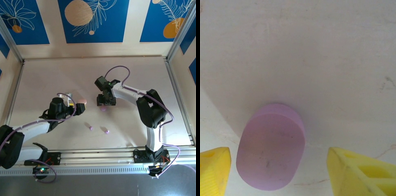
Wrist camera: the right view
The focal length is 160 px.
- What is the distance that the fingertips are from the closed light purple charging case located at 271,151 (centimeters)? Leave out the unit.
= 0.5
